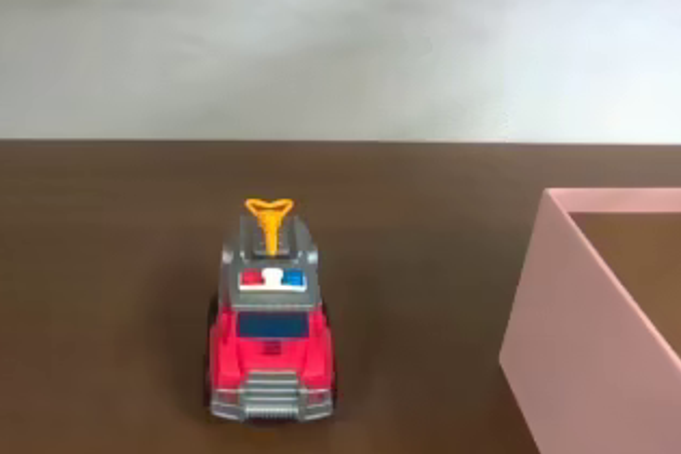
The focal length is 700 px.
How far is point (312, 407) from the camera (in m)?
0.328
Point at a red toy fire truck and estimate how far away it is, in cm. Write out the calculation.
Pixel: (271, 364)
Edges: (271, 202), (271, 418)
Apparent size = 418 - 202 = 216 px
Physical size ≈ 10.7 cm
Distance from the camera = focal length × physical size / apparent size = 700 × 10.7 / 216 = 34.7 cm
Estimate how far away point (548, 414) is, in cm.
31.9
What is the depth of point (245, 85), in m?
0.604
